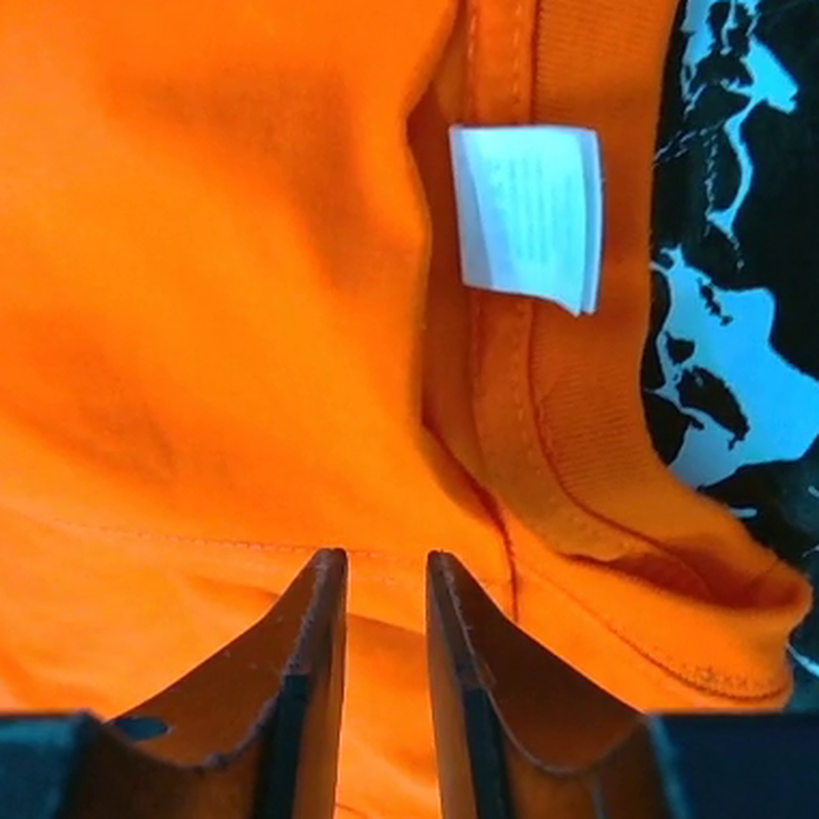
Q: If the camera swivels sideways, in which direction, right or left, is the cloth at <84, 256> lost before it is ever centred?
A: Right.
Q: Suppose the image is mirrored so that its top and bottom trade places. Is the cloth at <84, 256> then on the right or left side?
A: Left.
